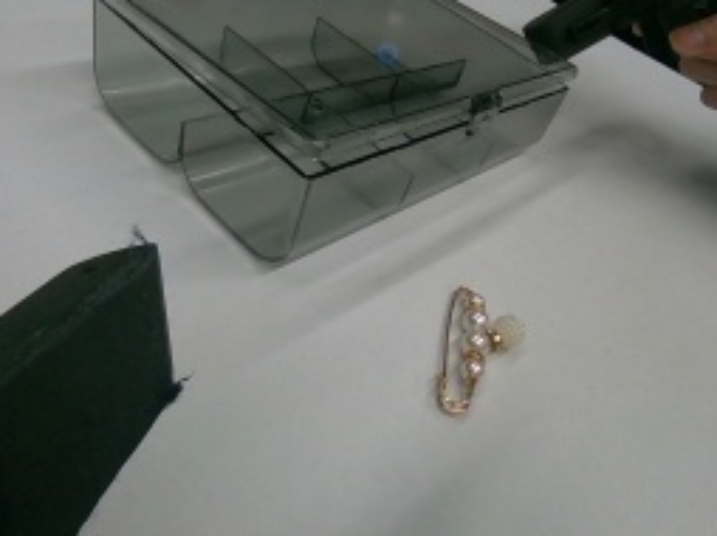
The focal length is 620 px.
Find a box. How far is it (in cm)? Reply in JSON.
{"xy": [331, 91], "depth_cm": 27.1}
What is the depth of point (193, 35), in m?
0.27
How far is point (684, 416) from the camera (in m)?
0.23
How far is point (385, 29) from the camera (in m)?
0.37
